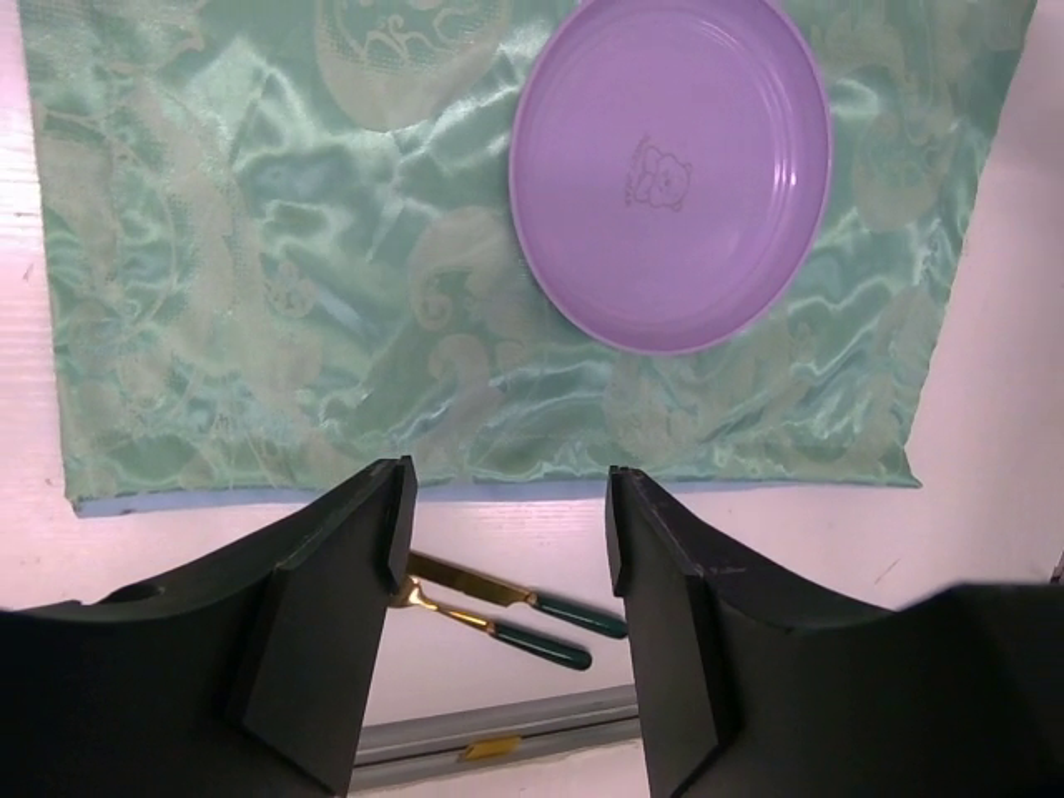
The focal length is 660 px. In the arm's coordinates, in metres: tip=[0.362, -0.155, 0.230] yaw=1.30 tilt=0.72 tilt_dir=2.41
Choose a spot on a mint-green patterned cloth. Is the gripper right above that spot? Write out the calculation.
Mint-green patterned cloth: pixel (296, 300)
Going straight down, the gripper lands at: (376, 341)
Gap right in the picture ≈ -0.037 m
Gap up in the picture ≈ 0.023 m
Picture right, in the arm's axes = (cos(yaw), sin(yaw)) = (cos(1.30), sin(1.30)) = (0.267, 0.964)
Picture up, in the arm's axes = (-sin(yaw), cos(yaw)) = (-0.964, 0.267)
Move = gap right × picture right + gap up × picture up = -0.037 × (0.267, 0.964) + 0.023 × (-0.964, 0.267) = (-0.032, -0.030) m
Goal = tip + move = (0.362, -0.155) + (-0.032, -0.030) = (0.330, -0.185) m
Length of the move = √((-0.032)² + (-0.030)²) = 0.044 m
Lined up (within 0.02 m)? 0.044 ≥ 0.02, so no
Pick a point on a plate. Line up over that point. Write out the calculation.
Plate: pixel (670, 150)
Going straight down, the gripper lands at: (376, 341)
Gap right in the picture ≈ 0.167 m
Gap up in the picture ≈ 0.101 m
Picture right, in the arm's axes = (cos(yaw), sin(yaw)) = (cos(1.30), sin(1.30)) = (0.267, 0.964)
Picture up, in the arm's axes = (-sin(yaw), cos(yaw)) = (-0.964, 0.267)
Move = gap right × picture right + gap up × picture up = 0.167 × (0.267, 0.964) + 0.101 × (-0.964, 0.267) = (-0.053, 0.188) m
Goal = tip + move = (0.362, -0.155) + (-0.053, 0.188) = (0.309, 0.033) m
Length of the move = √((-0.053)² + 0.188²) = 0.195 m
Lined up before the move (within 0.02 m)? 0.195 ≥ 0.02, so no
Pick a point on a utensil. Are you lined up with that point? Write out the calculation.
Utensil: pixel (559, 652)
Going straight down, the gripper lands at: (376, 341)
Gap right in the picture ≈ 0.110 m
Gap up in the picture ≈ -0.217 m
Picture right, in the arm's axes = (cos(yaw), sin(yaw)) = (cos(1.30), sin(1.30)) = (0.267, 0.964)
Picture up, in the arm's axes = (-sin(yaw), cos(yaw)) = (-0.964, 0.267)
Move = gap right × picture right + gap up × picture up = 0.110 × (0.267, 0.964) + (-0.217) × (-0.964, 0.267) = (0.239, 0.048) m
Goal = tip + move = (0.362, -0.155) + (0.239, 0.048) = (0.601, -0.107) m
Length of the move = √(0.239² + 0.048²) = 0.244 m
Lined up (within 0.02 m)? 0.244 ≥ 0.02, so no
